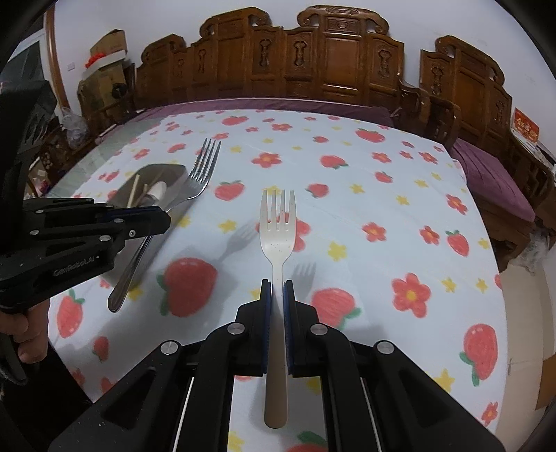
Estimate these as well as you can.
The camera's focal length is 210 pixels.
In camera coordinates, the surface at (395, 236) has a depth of 26 centimetres.
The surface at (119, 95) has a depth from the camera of 115 centimetres.
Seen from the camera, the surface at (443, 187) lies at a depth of 33 centimetres.
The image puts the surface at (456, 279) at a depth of 21 centimetres.
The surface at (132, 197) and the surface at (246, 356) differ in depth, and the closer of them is the surface at (246, 356).
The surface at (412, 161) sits 39 centimetres from the camera.
